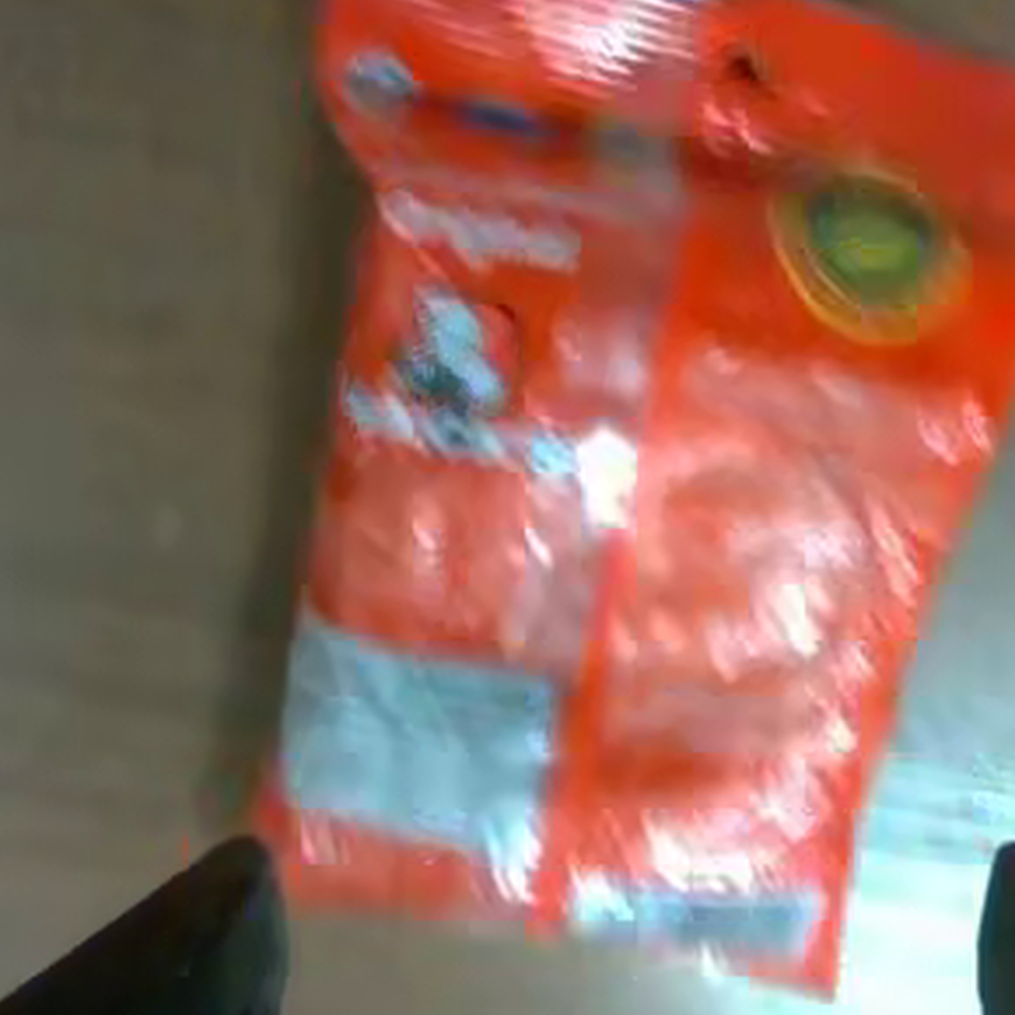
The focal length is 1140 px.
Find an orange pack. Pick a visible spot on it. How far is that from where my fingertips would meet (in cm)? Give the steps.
Where the fingertips would meet: pixel (624, 899), depth: about 9.5 cm
Orange pack: pixel (726, 201), depth: about 15.5 cm
Forward = object depth - fingertip depth = 15.5 - 9.5 = 6.0 cm
Right of the fingertips: about 1.4 cm
Down from the fingertips: about -7.3 cm
Total distance = sqrt(forward^2 + right^2 + down^2) = sqrt(6.0^2 + 1.4^2 + (-7.3)^2) = 9.6 cm
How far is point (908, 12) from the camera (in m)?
0.179
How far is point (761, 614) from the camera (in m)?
0.173
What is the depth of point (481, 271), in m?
0.153
